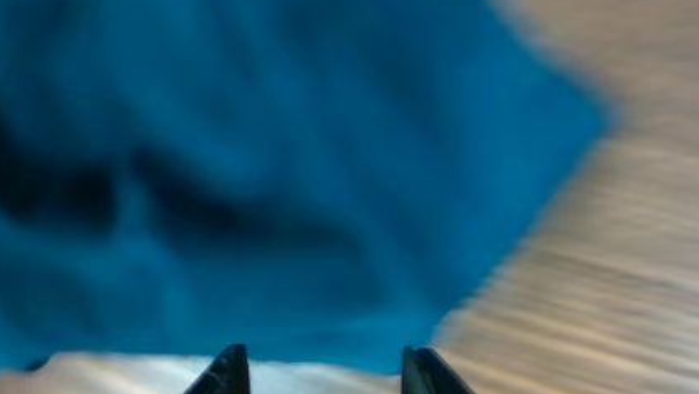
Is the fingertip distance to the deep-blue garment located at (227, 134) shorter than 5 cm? no
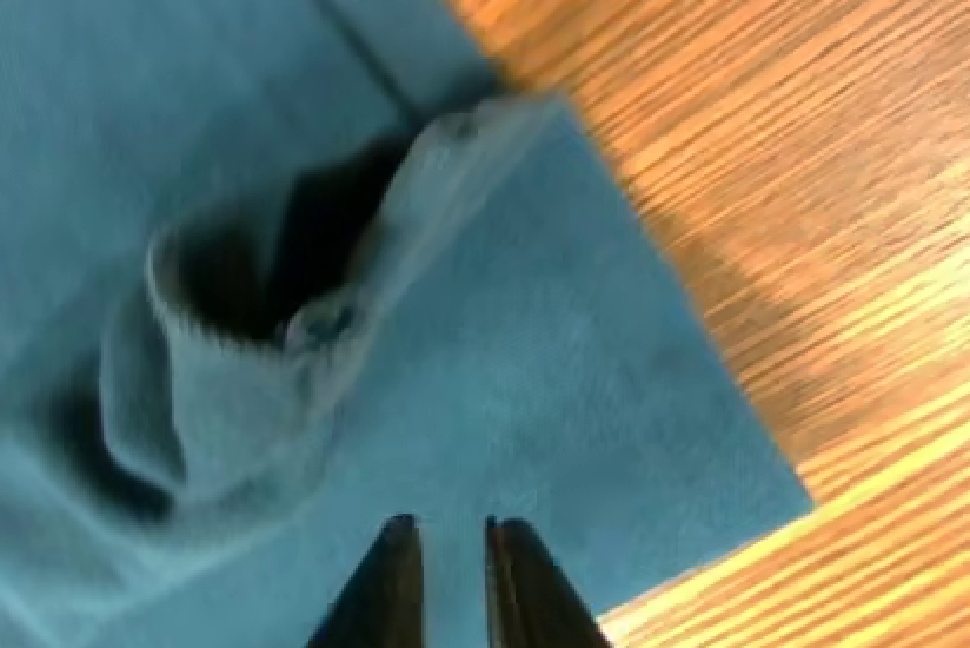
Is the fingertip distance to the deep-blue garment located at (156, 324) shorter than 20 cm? yes
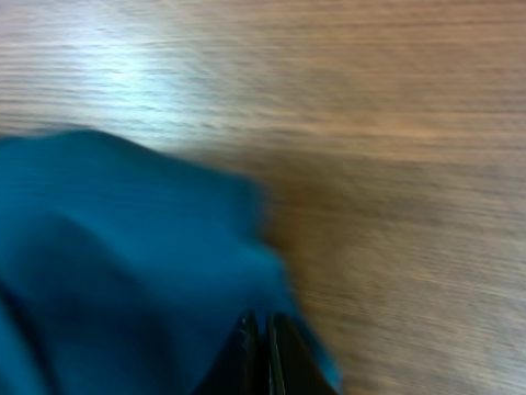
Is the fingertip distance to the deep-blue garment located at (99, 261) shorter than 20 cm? yes
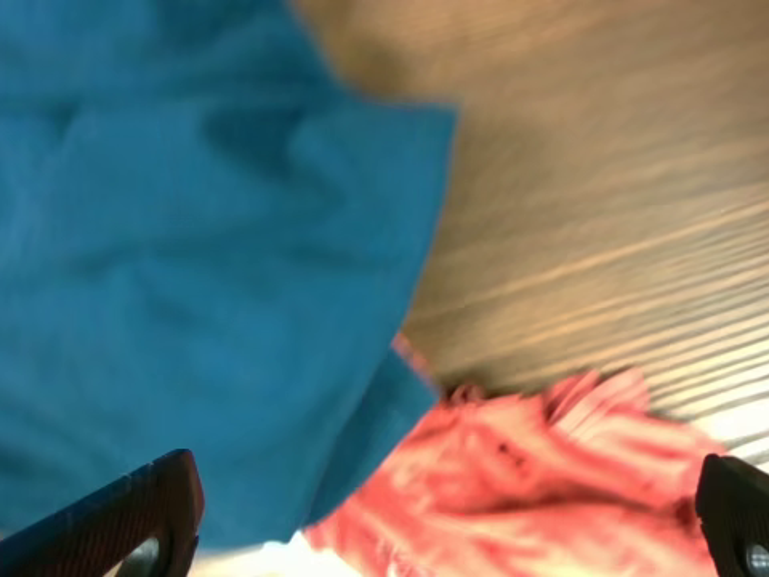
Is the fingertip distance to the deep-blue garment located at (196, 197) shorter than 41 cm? yes
